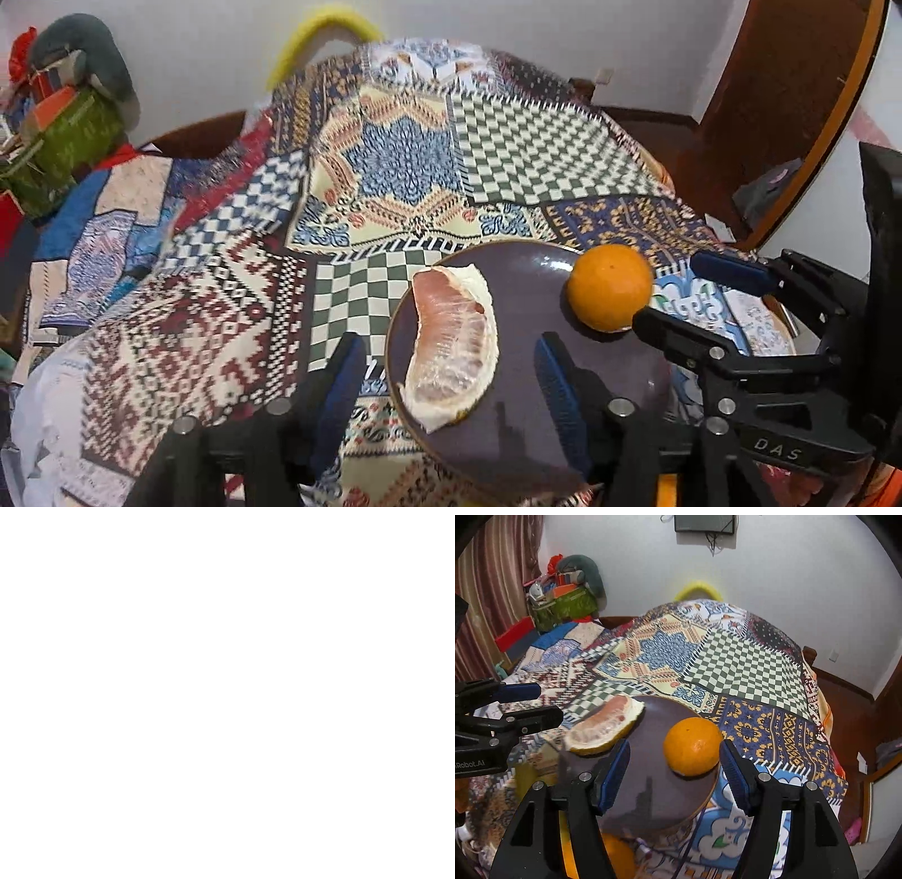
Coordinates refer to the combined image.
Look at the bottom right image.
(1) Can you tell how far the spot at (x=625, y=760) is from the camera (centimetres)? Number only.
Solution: 10.1
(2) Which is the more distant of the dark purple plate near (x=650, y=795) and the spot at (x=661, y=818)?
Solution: dark purple plate near (x=650, y=795)
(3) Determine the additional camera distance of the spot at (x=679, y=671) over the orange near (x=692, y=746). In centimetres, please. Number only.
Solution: 16.7
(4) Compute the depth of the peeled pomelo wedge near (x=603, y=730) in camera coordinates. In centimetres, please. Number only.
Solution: 19.9
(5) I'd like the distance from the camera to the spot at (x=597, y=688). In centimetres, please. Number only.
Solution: 28.5
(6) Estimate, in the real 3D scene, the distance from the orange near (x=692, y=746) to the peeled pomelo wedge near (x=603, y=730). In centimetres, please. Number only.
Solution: 11.2
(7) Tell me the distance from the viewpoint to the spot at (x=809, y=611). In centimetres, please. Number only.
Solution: 84.7
